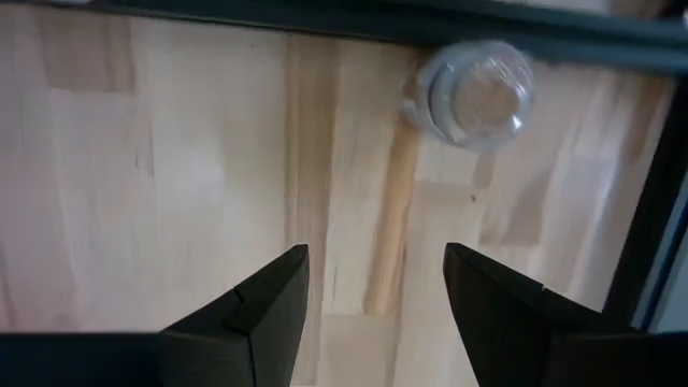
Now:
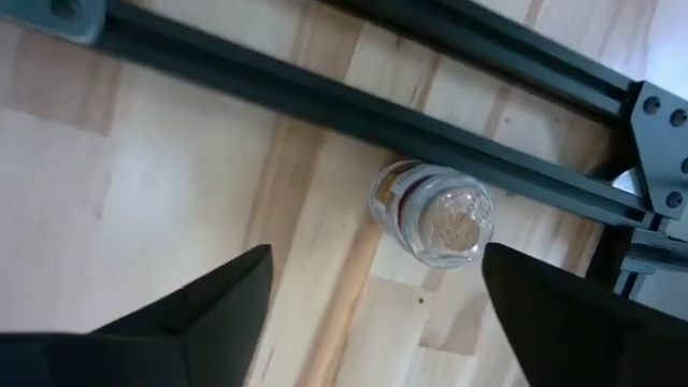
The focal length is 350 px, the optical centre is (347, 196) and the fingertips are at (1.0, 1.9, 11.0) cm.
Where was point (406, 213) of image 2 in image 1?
[436, 100]
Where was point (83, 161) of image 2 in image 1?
[122, 126]
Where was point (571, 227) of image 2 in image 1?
[635, 88]
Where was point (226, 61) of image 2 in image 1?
out of view
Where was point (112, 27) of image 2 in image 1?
out of view
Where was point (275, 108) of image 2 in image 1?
[280, 25]
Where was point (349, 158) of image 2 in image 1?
[370, 65]
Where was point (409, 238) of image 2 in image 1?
[445, 127]
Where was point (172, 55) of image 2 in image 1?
out of view
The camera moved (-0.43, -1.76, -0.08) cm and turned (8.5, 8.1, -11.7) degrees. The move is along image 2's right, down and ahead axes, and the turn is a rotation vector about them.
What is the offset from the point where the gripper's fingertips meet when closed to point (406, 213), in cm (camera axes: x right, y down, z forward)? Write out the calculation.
In image 1: (436, 100)
Lens distortion: small
Without the rotation = (436, 100) rotated by (-8.5, -8.1, 11.7) degrees = (395, 170)
Shift in y = 170 - 213 = -43 px
Pixels from centre = 170 - 196 = -26 px
Depth = (focal length * move down - pixels from centre * move ahead) / shift = (350 * (-1.76) - (-26) * (-0.08)) / (-43) = (-616 - 2.08) / (-43) = -618.08 / (-43) = 14.4 cm
Right of the camera = (x - centre x) * depth / focal length = (406 - 347) * 14.4 / 350 = 2.4 cm
Down from the camera = (y - centre y) * depth / focal length = (213 - 196) * 14.4 / 350 = 0.7 cm
Offset = (right, down, depth) - fingertips = (2.4, 0.7, 14.4) - (1.0, 1.9, 11.0) = (1.4, -1.2, 3.4) cm
Is that point where the fingertips would close? no
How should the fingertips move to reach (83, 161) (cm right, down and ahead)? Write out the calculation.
In image 1: (122, 126)
Lens distortion: small
Without the rotation = (122, 126) rotated by (-8.5, -8.1, 11.7) degrees = (69, 122)
Shift in y = 122 - 161 = -39 px
Pixels from centre = 122 - 196 = -74 px
Depth = (focal length * move down - pixels from centre * move ahead) / shift = (350 * (-1.76) - (-74) * (-0.08)) / (-39) = (-616 - 5.92) / (-39) = -621.92 / (-39) = 15.9 cm
Right of the camera ~ -12.2 cm
Down from the camera ~ -1.6 cm
Offset = (right, down, depth) - fingertips = (-12.2, -1.6, 15.9) - (1.0, 1.9, 11.0) = (-13.2, -3.5, 4.9) cm
Is that point where the fingertips would close? no
